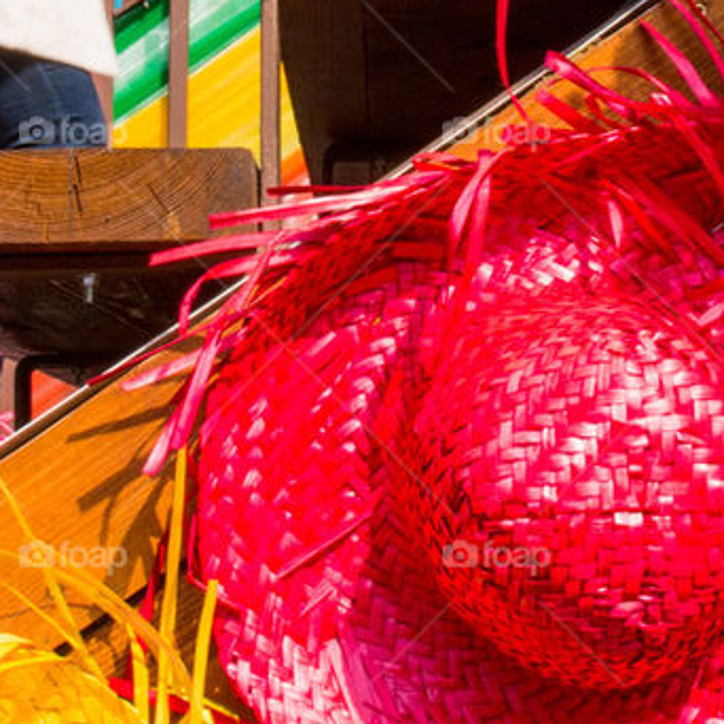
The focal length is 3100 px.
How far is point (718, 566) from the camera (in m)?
1.44
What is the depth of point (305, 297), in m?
1.61
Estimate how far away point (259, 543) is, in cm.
155.9
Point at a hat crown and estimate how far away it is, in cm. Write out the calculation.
Pixel: (591, 485)
Endpoints: (468, 318), (710, 644)
Size in the image = sqrt((710 - 468)^2 + (644 - 318)^2) = 406 px
Physical size ≈ 18.8 cm
Depth = focal length * physical size / size in the image = 3100 * 18.8 / 406 = 143.5 cm
